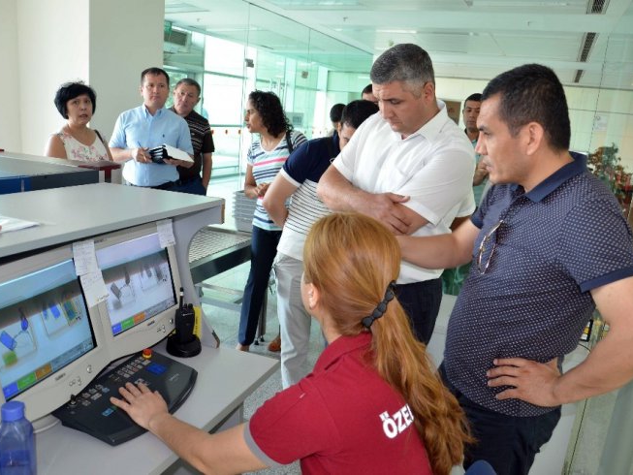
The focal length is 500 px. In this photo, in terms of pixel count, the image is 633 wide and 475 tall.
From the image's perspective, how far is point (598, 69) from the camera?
10146mm

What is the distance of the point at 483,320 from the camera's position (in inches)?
50.6

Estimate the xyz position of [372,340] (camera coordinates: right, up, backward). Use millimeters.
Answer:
(114, -210, -1013)

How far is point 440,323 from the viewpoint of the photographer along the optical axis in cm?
262

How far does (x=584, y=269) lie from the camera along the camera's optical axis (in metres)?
1.04

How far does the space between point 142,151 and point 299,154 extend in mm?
1410

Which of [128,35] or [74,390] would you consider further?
[128,35]

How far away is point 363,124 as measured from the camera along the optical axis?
188 centimetres

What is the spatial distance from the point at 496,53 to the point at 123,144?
8.29 m

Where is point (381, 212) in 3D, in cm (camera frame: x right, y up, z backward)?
(20, 8, -155)

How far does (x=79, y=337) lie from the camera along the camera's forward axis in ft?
4.27

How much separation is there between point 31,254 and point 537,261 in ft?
3.86

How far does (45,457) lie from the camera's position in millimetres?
1082

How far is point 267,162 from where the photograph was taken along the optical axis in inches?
120

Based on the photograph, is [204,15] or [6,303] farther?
[204,15]

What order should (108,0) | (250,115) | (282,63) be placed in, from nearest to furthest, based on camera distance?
1. (250,115)
2. (108,0)
3. (282,63)

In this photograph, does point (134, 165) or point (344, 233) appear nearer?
point (344, 233)

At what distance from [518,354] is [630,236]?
1.25 feet

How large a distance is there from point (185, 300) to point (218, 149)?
5.06m

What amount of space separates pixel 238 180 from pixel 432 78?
5.00 metres

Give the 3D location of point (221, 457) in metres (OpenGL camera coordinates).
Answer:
(-0.19, -0.44, -1.00)

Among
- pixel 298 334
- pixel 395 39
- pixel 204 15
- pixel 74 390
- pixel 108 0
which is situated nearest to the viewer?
pixel 74 390

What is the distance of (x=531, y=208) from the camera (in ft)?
3.95
